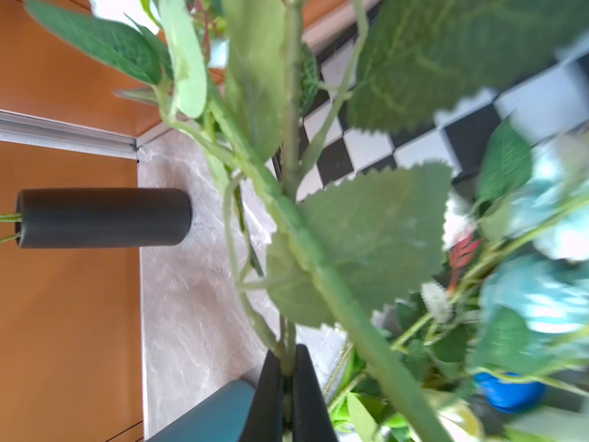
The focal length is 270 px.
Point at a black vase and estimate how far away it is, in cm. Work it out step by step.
Position in the image: (69, 217)
Edges: (103, 188), (103, 247)
Span in the image = 247 − 188 = 59 px
Real span ≈ 8.0 cm
Depth = focal length × real span ÷ span in the image = 270 × 8.0 ÷ 59 = 36.6 cm
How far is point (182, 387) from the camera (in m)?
0.482
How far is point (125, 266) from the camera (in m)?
0.659
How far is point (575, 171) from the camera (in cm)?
13.5
